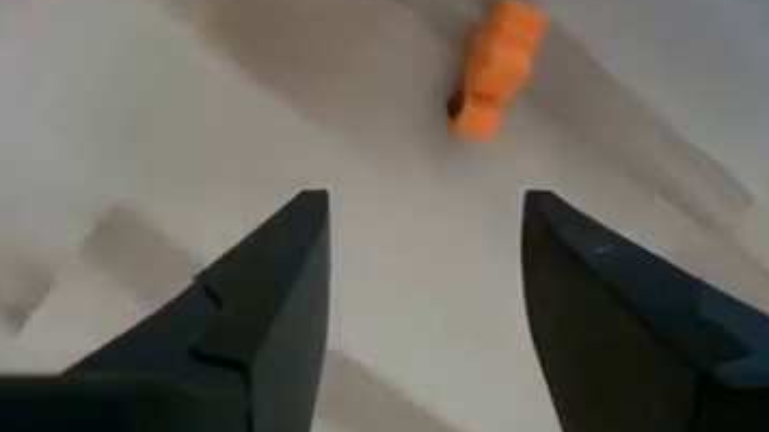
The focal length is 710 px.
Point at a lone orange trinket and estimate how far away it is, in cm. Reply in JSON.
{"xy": [491, 70], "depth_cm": 16.2}
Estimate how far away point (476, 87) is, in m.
0.164
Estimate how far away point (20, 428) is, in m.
0.034
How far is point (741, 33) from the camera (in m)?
0.181
